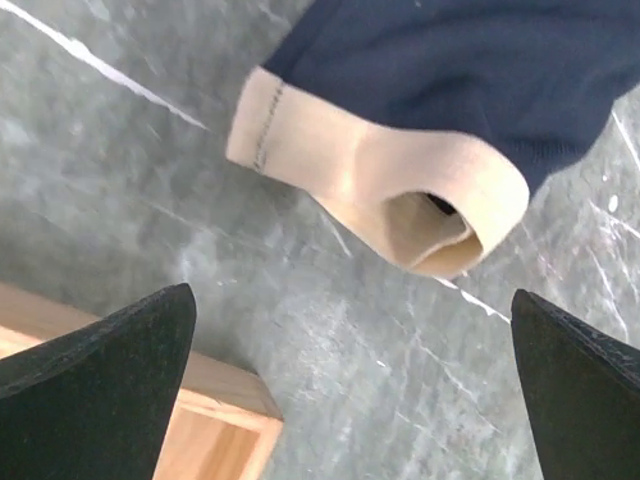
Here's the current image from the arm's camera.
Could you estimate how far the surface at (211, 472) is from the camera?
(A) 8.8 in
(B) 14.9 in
A

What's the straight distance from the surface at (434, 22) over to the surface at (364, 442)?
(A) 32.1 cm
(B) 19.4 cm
B

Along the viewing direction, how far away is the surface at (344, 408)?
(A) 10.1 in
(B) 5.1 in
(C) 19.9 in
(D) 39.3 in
A

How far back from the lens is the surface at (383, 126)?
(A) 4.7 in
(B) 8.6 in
B

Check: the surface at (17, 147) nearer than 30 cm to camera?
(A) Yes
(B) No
A

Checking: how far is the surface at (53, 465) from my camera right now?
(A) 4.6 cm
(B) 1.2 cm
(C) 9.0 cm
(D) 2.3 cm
C

